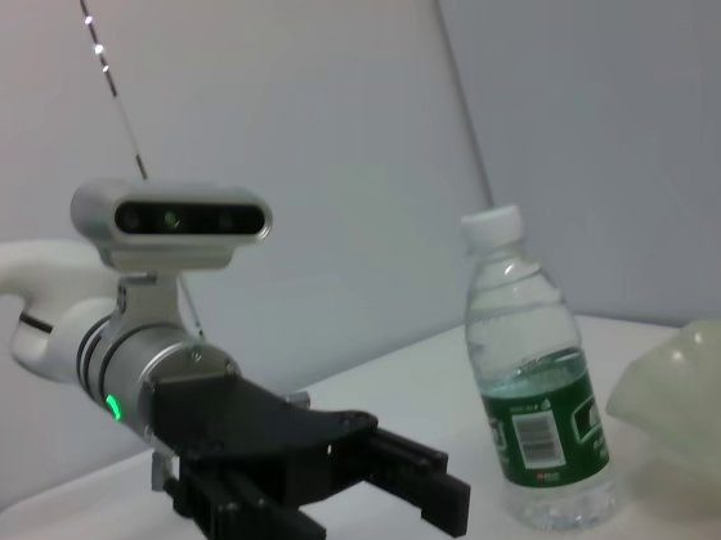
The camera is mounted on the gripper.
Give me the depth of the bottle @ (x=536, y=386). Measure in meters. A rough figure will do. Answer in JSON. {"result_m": 0.40}
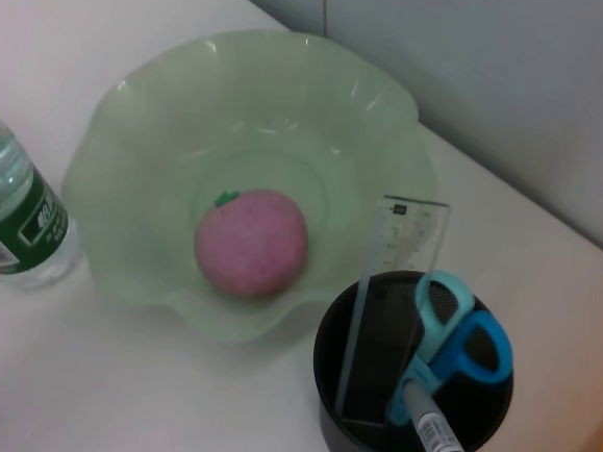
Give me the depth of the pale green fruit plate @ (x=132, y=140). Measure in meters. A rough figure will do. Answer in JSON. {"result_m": 0.41}
